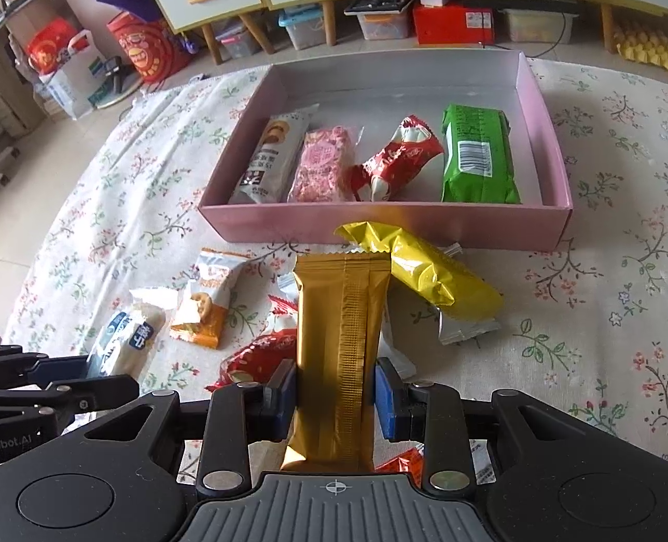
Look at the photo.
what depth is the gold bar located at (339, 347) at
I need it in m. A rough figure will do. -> ~0.13 meters
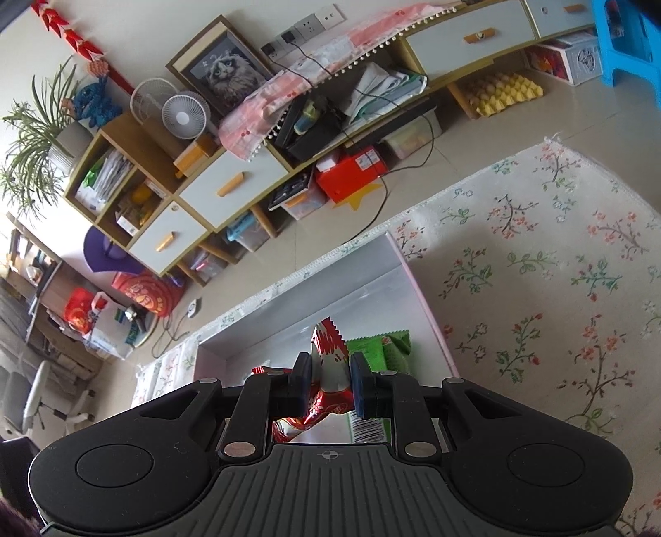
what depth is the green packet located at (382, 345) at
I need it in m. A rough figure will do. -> ~0.20 meters
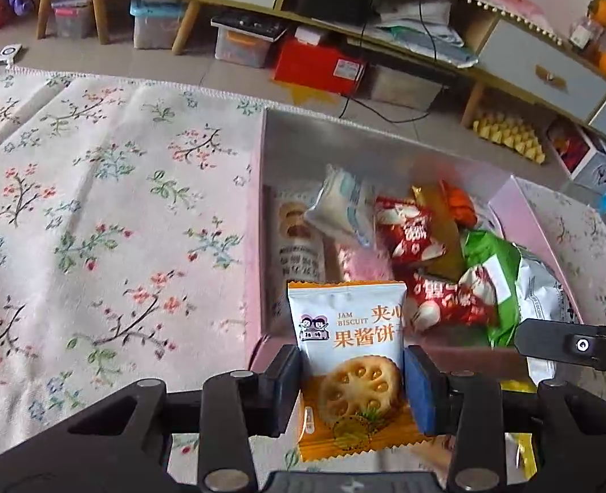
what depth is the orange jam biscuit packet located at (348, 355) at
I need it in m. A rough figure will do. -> ~0.14 meters
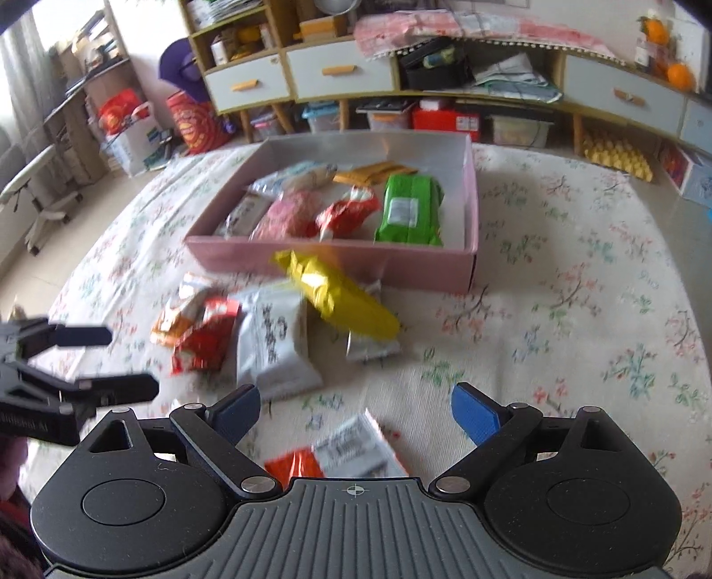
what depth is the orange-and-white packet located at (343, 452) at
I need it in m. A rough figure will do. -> ~0.18 meters
